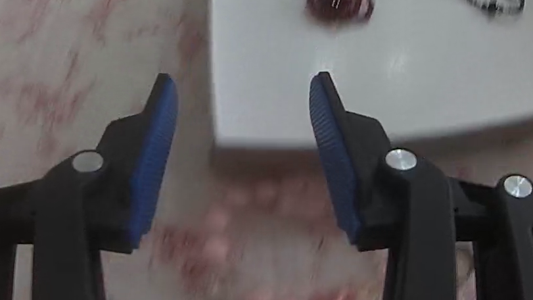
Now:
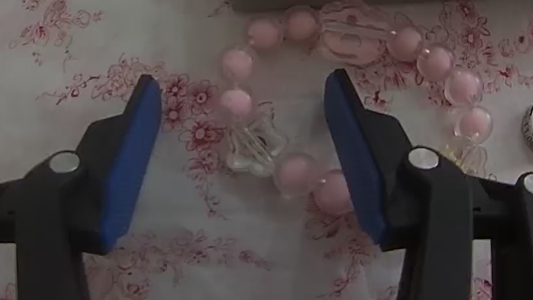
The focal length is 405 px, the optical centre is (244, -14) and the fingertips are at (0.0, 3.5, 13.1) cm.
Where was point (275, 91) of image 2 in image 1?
[245, 240]
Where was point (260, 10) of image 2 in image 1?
[234, 180]
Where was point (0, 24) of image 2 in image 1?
[18, 165]
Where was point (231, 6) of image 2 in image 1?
[211, 173]
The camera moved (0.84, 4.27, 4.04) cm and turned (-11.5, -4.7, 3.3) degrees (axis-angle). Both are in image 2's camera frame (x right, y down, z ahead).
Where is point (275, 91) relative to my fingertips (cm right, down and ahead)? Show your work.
In image 1: (245, 240)
Lens distortion: too large to triangulate
Depth ≈ 12.6 cm
Right of the camera = (x − centre x) × depth / focal length = (275 − 244) × 12.6 / 405 = 1.0 cm
Down from the camera = (y − centre y) × depth / focal length = (91 − (-14)) × 12.6 / 405 = 3.3 cm
Offset = (right, down, depth) − fingertips = (1.0, 3.3, 12.6) − (0.0, 3.5, 13.1) = (1.0, -0.2, -0.5) cm
Is that point where the fingertips would close? yes
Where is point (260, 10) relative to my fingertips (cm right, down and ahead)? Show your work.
In image 1: (234, 180)
Lens distortion: too large to triangulate
Depth ≈ 14.4 cm
Right of the camera = (x − centre x) × depth / focal length = (260 − 244) × 14.4 / 405 = 0.6 cm
Down from the camera = (y − centre y) × depth / focal length = (10 − (-14)) × 14.4 / 405 = 0.9 cm
Offset = (right, down, depth) − fingertips = (0.6, 0.9, 14.4) − (0.0, 3.5, 13.1) = (0.6, -2.6, 1.3) cm
Is that point where the fingertips would close? no
